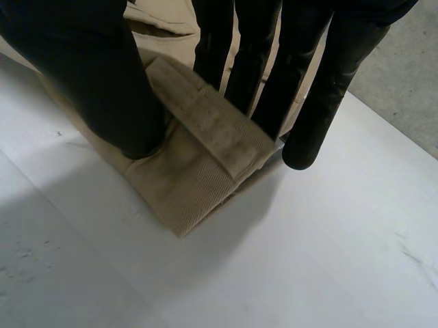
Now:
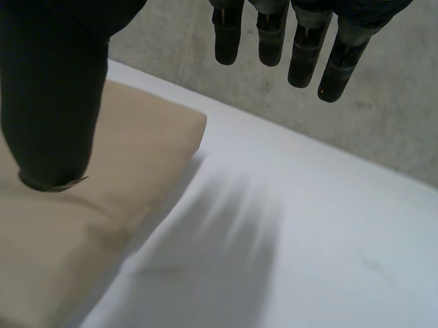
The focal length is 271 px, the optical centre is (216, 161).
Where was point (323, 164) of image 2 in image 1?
[374, 133]
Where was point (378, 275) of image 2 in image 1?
[419, 273]
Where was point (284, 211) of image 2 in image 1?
[316, 158]
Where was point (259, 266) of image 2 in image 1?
[265, 204]
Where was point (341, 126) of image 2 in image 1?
[410, 101]
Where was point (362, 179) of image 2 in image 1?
[416, 165]
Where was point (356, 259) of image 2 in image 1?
[394, 244]
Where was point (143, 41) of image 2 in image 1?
out of view
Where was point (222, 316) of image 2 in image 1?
[187, 244]
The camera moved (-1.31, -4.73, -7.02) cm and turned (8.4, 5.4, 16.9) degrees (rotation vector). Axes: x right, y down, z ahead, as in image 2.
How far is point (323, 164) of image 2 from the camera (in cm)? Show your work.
Match in image 1: (374, 133)
Lens distortion: small
Corrected for the turn = (374, 133) rotated by (-8.4, -5.4, -16.9) degrees = (331, 134)
Shift in y = 134 - 164 = -30 px
Pixels from centre = 134 - 161 = -27 px
Depth = (focal length * move down - pixels from centre * move ahead) / shift = (271 * (-4.73) - (-27) * (-7.02)) / (-30) = (-1281.83 - 189.54) / (-30) = -1471.37 / (-30) = 49.0 cm
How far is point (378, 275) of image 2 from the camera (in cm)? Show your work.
Match in image 1: (419, 273)
Lens distortion: small
Corrected for the turn = (419, 273) rotated by (-8.4, -5.4, -16.9) degrees = (420, 251)
Shift in x = 420 - 378 = 42 px
Pixels from centre = 420 - 216 = 204 px
Depth = (focal length * move right - pixels from centre * move ahead) / shift = (271 * (-1.31) - 204 * (-7.02)) / 42 = (-355.01 - (-1432.08)) / 42 = 1077.07 / 42 = 25.6 cm
